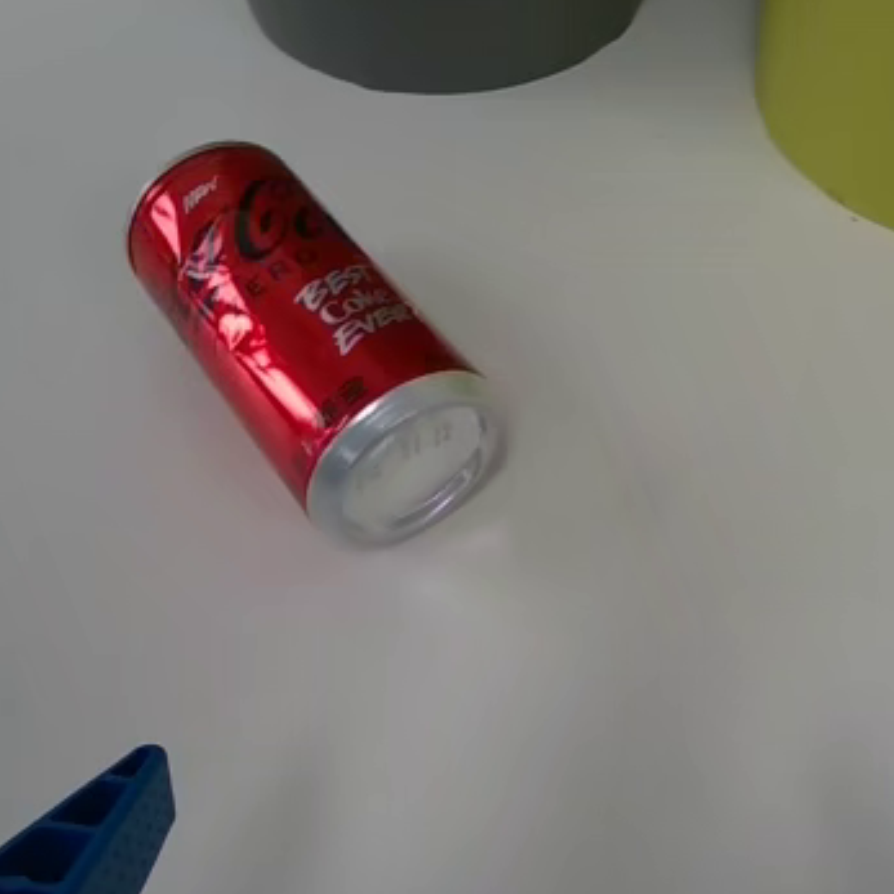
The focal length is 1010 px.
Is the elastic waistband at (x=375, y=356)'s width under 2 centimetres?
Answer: not in view
